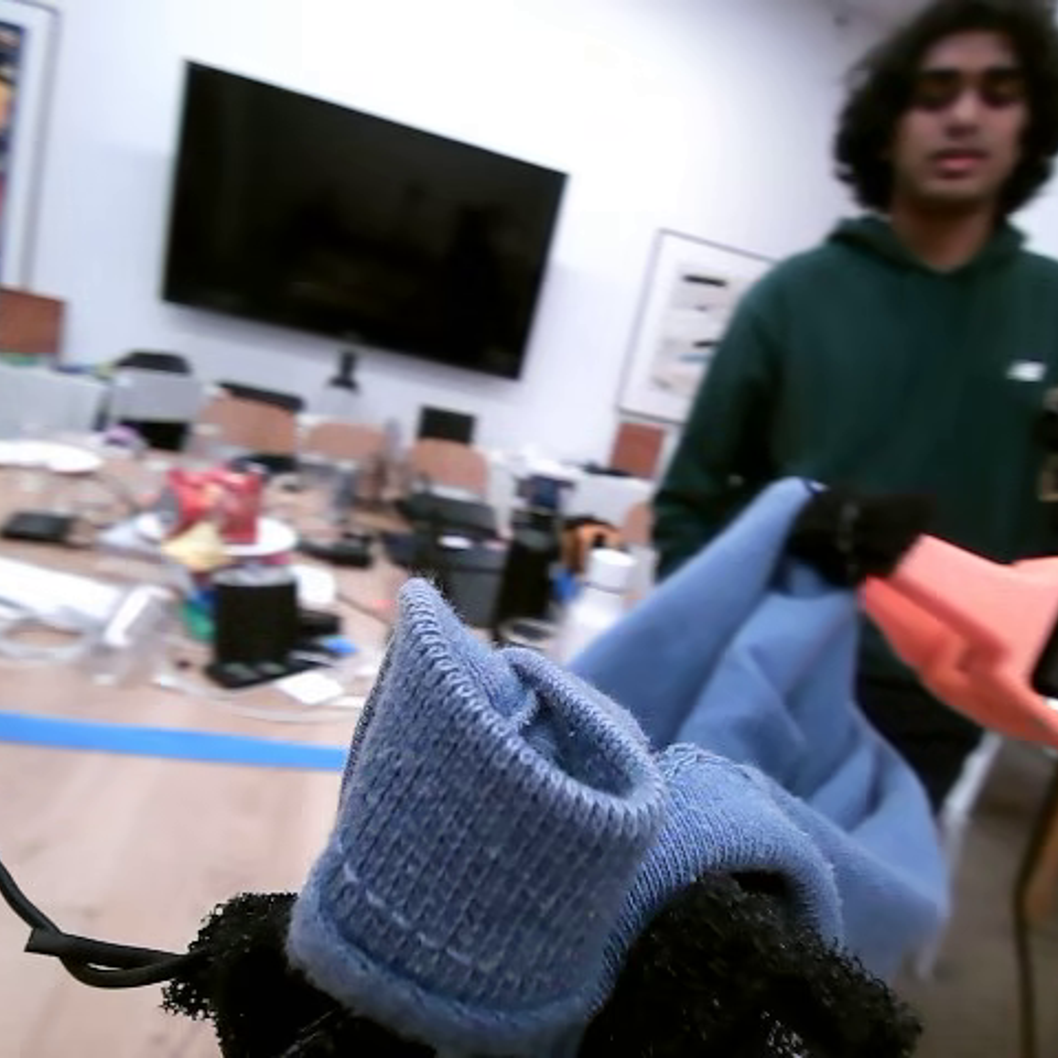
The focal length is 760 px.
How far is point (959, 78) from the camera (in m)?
0.87
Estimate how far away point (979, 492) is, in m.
0.97
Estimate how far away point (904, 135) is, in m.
0.93
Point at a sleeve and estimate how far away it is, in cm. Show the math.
Pixel: (724, 463)
Opposite edges: (689, 420), (771, 453)
Span in the image = sqrt((771 - 689)^2 + (453 - 420)^2) = 88 px
Actual span ≈ 12.5 cm
Distance = focal length * actual span / span in the image = 760 * 12.5 / 88 = 108.0 cm
